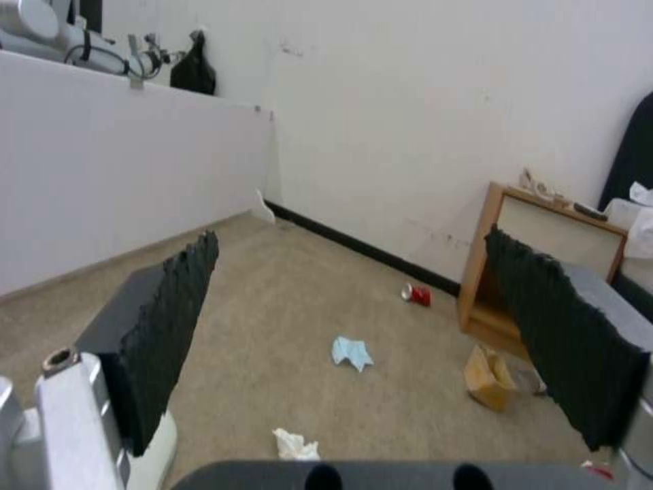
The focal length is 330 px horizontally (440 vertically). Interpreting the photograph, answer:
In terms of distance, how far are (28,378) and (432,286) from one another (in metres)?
1.423

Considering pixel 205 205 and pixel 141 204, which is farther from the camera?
pixel 205 205

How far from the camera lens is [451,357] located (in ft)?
3.578

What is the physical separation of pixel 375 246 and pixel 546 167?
2.522 feet

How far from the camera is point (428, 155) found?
150.9 cm

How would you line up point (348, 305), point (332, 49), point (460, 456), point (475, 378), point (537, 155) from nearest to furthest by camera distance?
point (460, 456) < point (475, 378) < point (348, 305) < point (537, 155) < point (332, 49)

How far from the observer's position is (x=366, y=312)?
3.869 feet

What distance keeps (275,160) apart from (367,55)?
1.989ft

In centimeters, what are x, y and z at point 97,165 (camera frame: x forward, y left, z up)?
(87.2, 61.2, 15.7)

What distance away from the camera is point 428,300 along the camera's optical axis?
1.363 m

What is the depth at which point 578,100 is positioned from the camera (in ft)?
4.250

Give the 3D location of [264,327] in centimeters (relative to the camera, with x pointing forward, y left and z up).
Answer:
(94.9, 18.1, -17.8)

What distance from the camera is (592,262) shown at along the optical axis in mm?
1105

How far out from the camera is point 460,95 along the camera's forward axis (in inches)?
56.42

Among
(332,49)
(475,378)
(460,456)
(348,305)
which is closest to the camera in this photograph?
(460,456)

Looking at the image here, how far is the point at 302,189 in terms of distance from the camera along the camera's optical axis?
172.1 cm

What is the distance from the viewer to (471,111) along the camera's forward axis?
4.686ft

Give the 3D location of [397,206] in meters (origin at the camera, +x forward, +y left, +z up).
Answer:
(1.582, -0.338, 0.136)

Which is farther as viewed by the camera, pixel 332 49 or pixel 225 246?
pixel 332 49

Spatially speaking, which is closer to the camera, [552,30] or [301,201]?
[552,30]

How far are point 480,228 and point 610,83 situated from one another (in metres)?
0.614

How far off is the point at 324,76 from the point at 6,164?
123.8 centimetres

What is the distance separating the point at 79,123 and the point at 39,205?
0.563 feet
